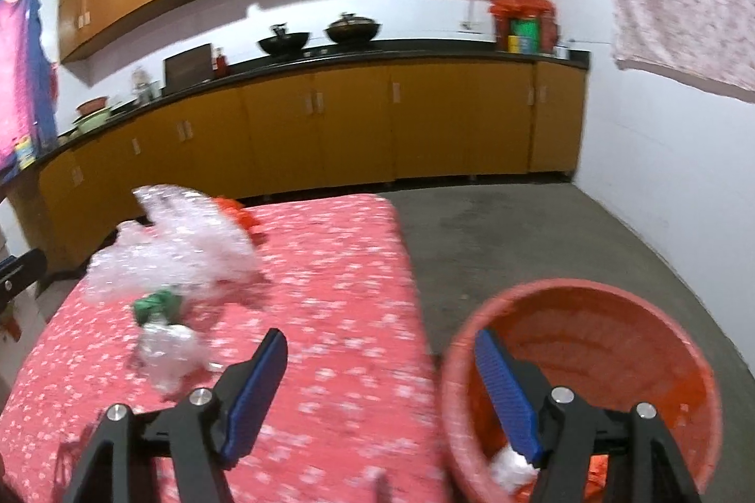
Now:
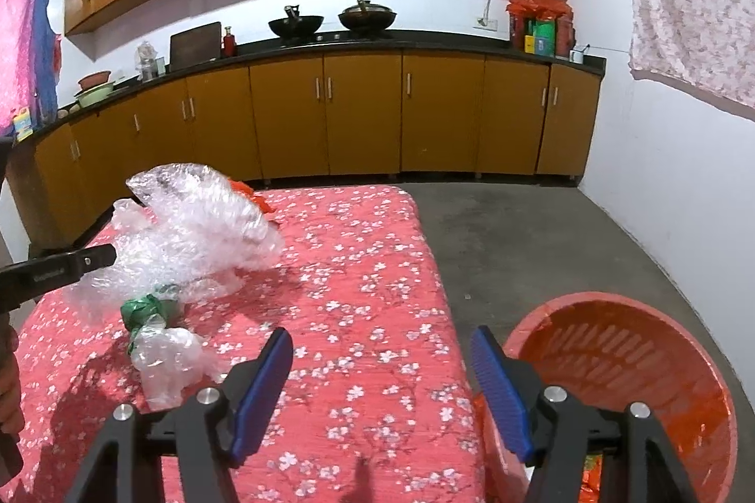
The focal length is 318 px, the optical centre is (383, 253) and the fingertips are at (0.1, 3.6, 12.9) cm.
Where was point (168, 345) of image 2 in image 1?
[170, 338]
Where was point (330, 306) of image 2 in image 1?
[308, 303]
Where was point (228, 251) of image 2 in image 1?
[218, 258]
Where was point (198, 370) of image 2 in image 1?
[195, 360]
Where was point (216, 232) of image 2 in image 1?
[208, 241]
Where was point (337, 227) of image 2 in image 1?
[318, 234]
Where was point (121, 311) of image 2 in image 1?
[130, 314]
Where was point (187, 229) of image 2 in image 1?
[183, 241]
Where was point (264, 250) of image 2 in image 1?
[249, 255]
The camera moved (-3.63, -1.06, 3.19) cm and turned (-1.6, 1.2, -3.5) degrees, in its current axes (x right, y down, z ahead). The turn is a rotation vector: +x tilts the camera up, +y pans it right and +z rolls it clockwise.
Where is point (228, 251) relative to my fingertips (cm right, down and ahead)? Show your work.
Match in image 1: (218, 258)
Lens distortion: too large to triangulate
Depth ≈ 25.2 cm
Right of the camera ≈ -13.4 cm
Down from the camera ≈ -0.2 cm
From the fingertips = (right, down, depth) - fingertips = (-13.4, -0.2, 25.2) - (0.1, 3.6, 12.9) = (-13.5, -3.8, 12.3) cm
Between the fingers? no
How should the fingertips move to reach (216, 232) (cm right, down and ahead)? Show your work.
Match in image 1: (208, 241)
Lens distortion: too large to triangulate
Depth ≈ 24.4 cm
Right of the camera ≈ -14.2 cm
Down from the camera ≈ -1.8 cm
From the fingertips = (right, down, depth) - fingertips = (-14.2, -1.8, 24.4) - (0.1, 3.6, 12.9) = (-14.3, -5.4, 11.5) cm
Between the fingers? no
